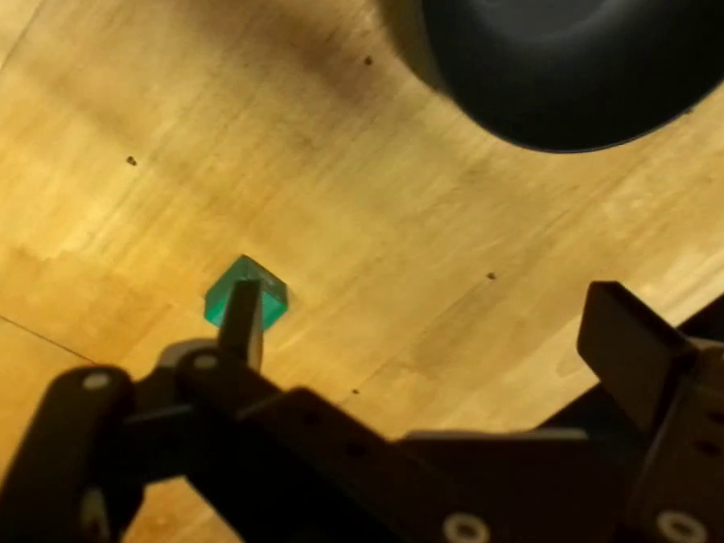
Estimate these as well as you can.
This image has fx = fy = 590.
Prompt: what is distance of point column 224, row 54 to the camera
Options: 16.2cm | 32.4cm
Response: 32.4cm

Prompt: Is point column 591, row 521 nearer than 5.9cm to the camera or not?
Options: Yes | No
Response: No

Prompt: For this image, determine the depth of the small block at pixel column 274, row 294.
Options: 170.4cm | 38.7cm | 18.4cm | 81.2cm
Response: 38.7cm

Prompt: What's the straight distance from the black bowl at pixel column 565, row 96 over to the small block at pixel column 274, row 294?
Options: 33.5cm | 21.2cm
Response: 21.2cm

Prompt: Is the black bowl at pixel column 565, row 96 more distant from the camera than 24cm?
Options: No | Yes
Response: Yes

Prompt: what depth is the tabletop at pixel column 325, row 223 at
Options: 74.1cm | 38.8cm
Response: 38.8cm

